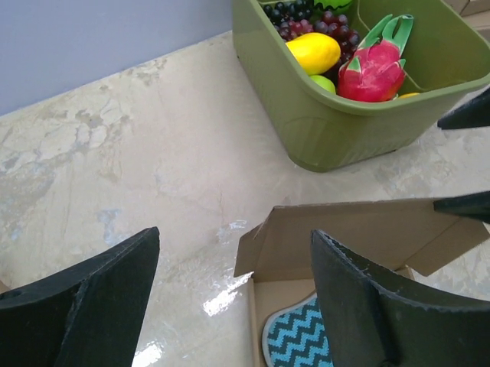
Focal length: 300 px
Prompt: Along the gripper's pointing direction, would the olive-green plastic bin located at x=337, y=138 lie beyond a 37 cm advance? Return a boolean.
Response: False

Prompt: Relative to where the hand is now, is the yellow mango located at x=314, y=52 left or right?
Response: Right

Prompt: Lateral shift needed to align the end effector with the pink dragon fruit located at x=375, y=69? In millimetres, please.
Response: Right 191 mm

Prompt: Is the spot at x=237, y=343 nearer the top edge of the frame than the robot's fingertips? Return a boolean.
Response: False

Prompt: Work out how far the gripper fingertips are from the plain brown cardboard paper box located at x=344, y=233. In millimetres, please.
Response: 159 mm

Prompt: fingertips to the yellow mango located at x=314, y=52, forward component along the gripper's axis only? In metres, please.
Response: 0.347 m

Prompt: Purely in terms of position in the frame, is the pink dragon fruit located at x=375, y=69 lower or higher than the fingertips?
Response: Higher

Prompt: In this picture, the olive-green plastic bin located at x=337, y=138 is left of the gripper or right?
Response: Right

